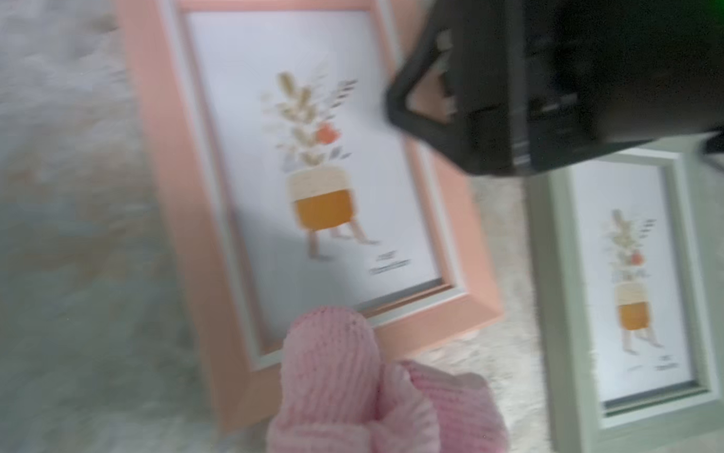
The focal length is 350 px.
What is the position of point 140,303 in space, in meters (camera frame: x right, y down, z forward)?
(-0.093, 0.031, 0.151)

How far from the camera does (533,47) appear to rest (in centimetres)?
10.5

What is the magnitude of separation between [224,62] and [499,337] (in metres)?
0.197

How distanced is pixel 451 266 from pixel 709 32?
0.124 m

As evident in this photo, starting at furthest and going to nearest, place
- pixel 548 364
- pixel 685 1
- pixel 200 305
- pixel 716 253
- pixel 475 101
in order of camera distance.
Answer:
1. pixel 716 253
2. pixel 548 364
3. pixel 200 305
4. pixel 475 101
5. pixel 685 1

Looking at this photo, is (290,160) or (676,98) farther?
(290,160)

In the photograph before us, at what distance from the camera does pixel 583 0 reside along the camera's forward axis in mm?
103

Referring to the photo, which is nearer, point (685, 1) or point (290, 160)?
point (685, 1)

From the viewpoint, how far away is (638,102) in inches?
3.96

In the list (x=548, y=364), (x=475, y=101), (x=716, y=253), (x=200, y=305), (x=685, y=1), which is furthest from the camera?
(x=716, y=253)

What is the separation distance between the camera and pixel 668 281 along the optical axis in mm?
235

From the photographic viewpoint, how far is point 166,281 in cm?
15.5

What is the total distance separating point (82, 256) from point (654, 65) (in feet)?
0.677

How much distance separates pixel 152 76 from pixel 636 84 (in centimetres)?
17.8

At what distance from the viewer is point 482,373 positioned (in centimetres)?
19.1

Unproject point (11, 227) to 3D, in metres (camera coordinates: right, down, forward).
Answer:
(-0.138, 0.001, 0.144)

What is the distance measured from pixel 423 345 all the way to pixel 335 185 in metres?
0.086

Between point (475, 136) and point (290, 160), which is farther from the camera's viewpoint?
point (290, 160)

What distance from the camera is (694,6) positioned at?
8.6 centimetres

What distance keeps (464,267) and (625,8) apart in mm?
119

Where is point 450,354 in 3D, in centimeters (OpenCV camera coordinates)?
(4.8, 6.6, 18.8)

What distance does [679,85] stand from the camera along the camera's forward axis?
3.62 inches

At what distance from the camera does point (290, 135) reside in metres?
0.177
